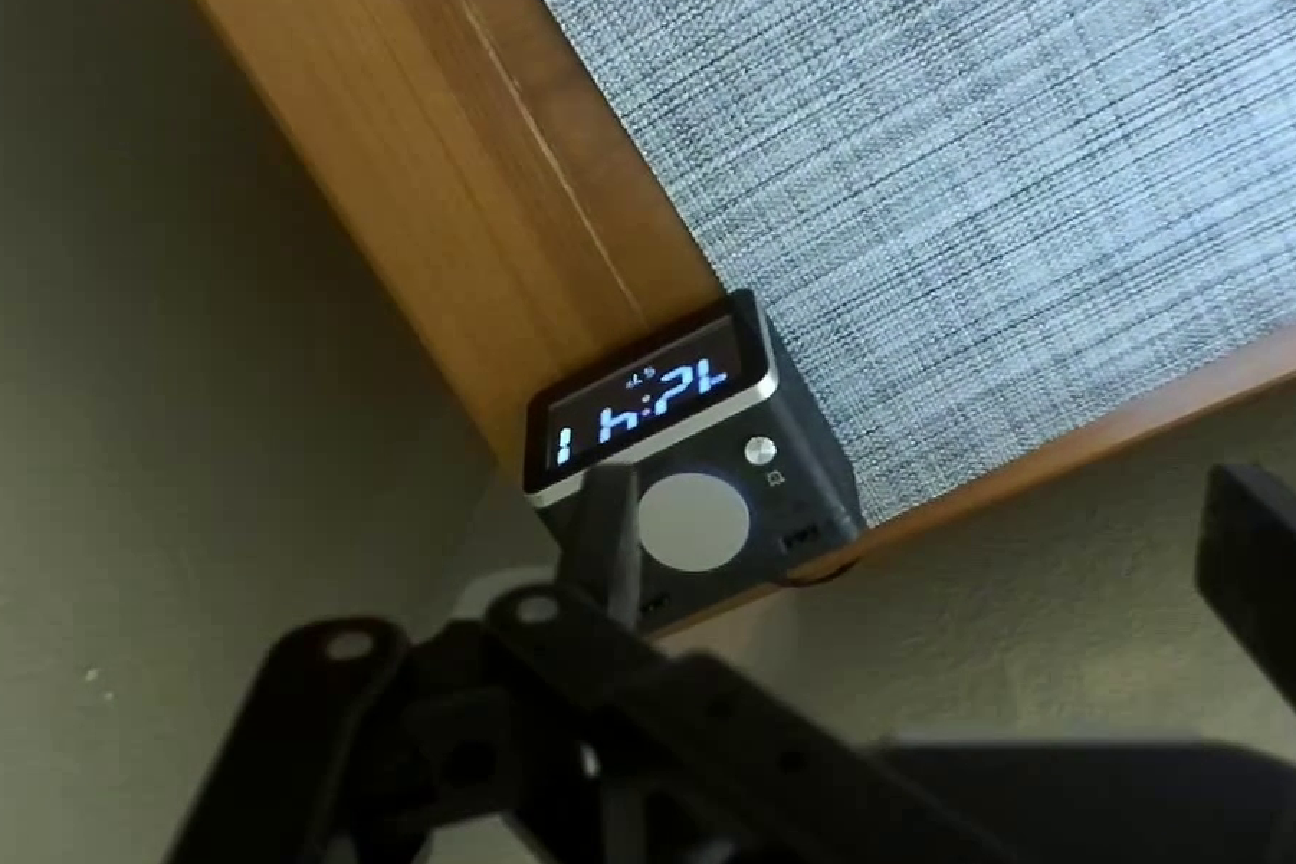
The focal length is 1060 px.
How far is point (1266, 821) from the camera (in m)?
0.087
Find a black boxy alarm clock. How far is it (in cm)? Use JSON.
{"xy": [695, 408], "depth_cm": 35.7}
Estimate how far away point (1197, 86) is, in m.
0.370
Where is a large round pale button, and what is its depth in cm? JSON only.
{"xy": [695, 509], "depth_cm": 36.0}
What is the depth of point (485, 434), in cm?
42.9
